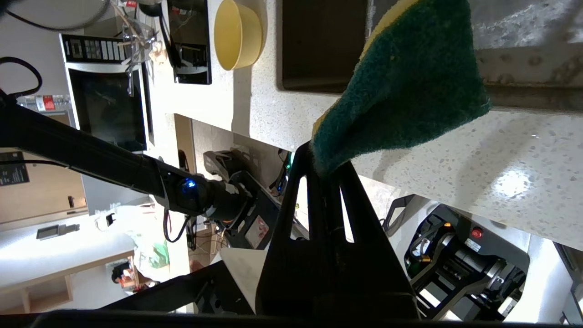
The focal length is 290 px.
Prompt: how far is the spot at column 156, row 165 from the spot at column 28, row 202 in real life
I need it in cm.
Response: around 307.0 cm

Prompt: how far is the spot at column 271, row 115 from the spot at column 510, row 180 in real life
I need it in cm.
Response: around 38.1 cm

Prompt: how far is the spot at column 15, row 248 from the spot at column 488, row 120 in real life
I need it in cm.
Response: around 363.1 cm

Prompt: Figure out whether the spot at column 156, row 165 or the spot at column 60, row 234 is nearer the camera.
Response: the spot at column 156, row 165

